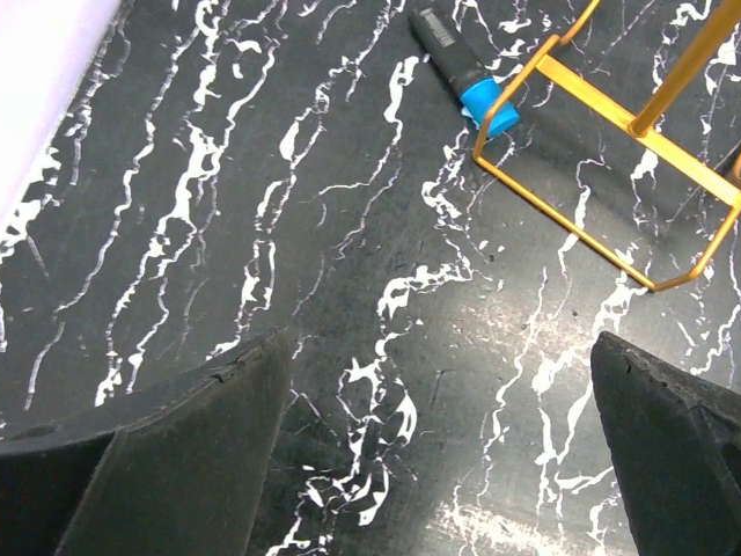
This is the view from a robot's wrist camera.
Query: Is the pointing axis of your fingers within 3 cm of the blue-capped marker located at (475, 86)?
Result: no
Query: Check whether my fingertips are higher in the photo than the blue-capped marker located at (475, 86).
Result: no
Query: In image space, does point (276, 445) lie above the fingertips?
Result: no
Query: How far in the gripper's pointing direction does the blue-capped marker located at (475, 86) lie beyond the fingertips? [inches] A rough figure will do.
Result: about 9 in
